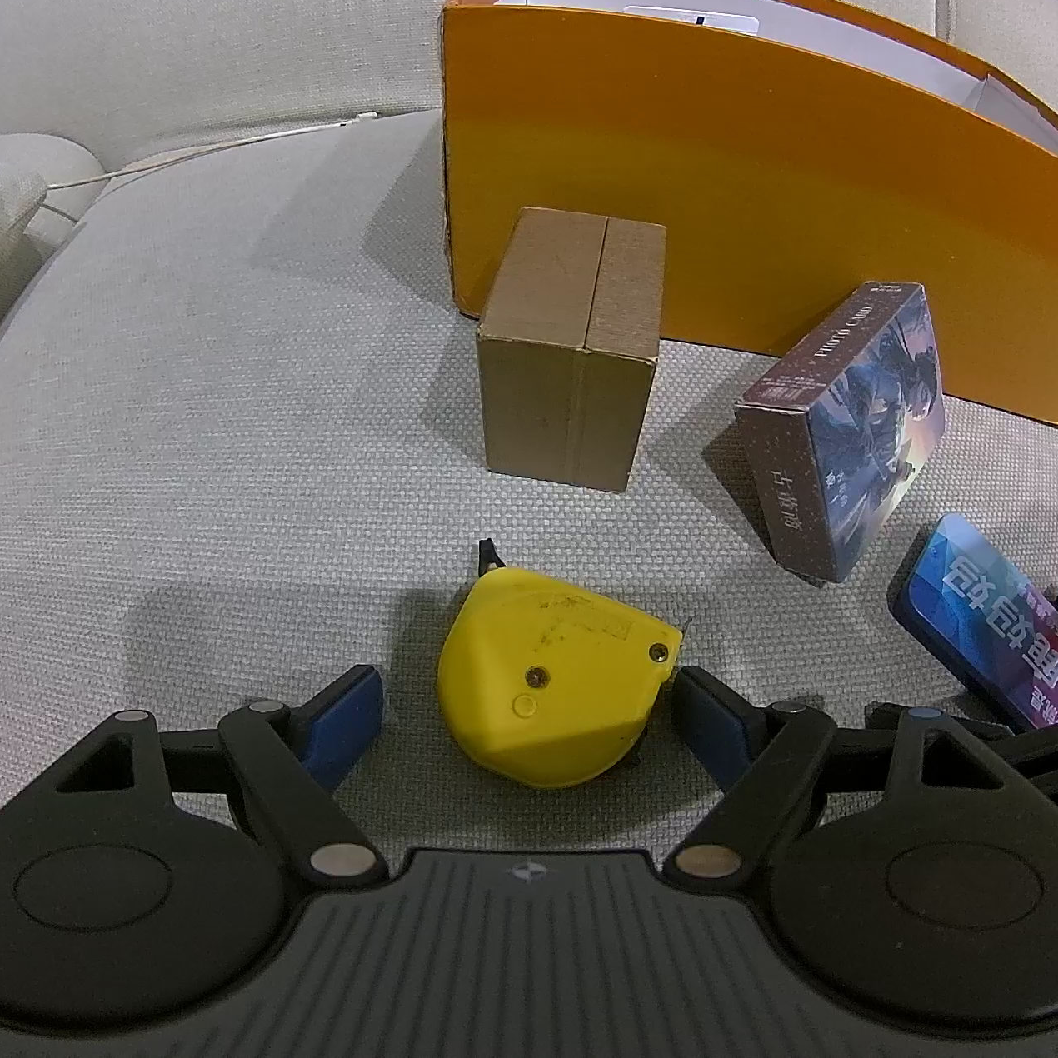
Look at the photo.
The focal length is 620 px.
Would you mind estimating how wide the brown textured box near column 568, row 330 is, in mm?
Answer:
Somewhere near 41 mm.
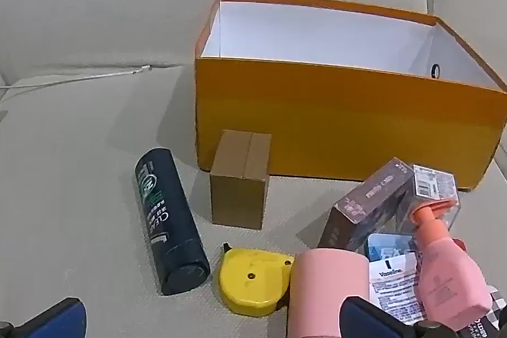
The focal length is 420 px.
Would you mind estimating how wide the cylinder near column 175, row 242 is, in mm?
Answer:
Somewhere near 40 mm.
